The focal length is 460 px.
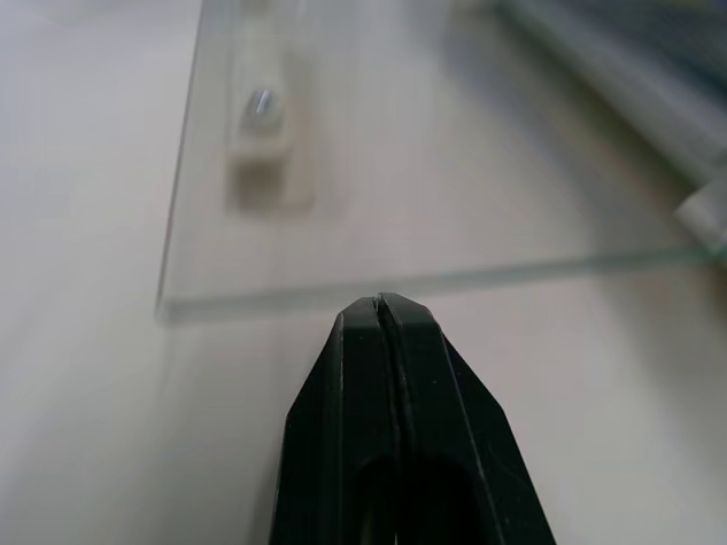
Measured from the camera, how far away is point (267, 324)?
0.366 ft

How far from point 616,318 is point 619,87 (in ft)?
0.28

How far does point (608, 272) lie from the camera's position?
129mm

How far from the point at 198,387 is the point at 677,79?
164 mm

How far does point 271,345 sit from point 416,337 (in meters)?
0.05

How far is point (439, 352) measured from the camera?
2.71 inches

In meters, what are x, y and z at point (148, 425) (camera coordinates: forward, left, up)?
(0.098, 0.047, -0.033)

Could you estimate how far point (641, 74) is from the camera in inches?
5.80

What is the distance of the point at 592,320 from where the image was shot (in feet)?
0.39

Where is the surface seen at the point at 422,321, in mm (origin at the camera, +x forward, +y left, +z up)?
(75, -10, -8)

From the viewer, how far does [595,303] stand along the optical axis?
0.12 m

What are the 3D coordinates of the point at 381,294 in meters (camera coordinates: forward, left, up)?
(0.095, -0.004, -0.004)

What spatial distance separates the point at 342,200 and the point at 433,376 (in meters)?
0.09

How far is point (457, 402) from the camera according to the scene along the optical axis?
0.06m

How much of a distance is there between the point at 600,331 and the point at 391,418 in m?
0.08

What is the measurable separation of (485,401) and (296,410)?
27mm

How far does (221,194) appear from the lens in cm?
14.1

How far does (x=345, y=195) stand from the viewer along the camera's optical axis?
143 millimetres
